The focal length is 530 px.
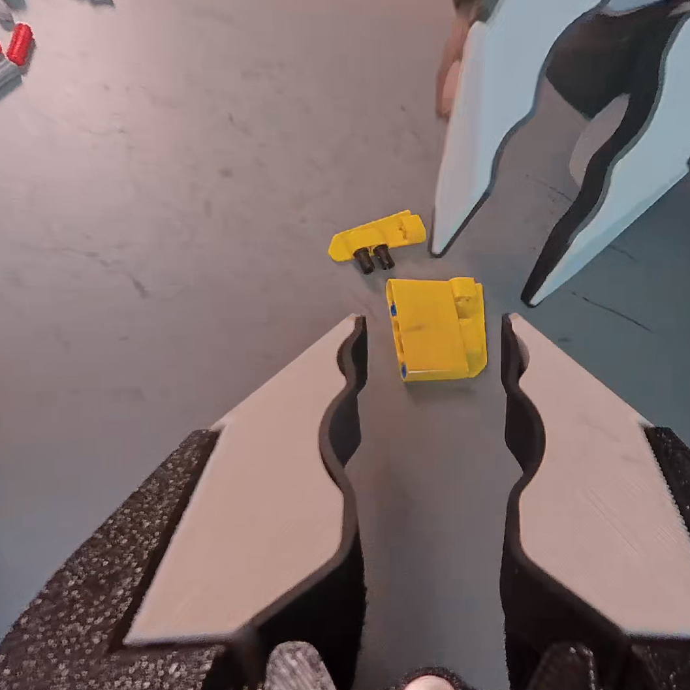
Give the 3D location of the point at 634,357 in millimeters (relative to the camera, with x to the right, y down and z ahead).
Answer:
(128, 6, 212)

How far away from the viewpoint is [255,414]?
10.2cm

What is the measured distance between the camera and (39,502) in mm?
150

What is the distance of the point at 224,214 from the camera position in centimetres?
20.0

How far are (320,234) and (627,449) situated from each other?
5.81 inches

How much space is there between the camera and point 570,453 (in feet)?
0.272

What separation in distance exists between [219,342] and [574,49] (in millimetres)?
232

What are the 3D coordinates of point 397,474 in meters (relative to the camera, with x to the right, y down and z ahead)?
(0.019, 0.043, 0.170)

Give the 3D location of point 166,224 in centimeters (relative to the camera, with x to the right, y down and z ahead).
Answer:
(-5.7, -3.9, 19.3)

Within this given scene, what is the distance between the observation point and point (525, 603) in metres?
0.069

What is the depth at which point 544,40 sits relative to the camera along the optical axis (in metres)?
0.142

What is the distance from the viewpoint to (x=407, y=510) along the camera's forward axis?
165 mm

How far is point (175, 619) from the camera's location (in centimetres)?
6.7

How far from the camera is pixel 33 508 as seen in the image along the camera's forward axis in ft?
0.489
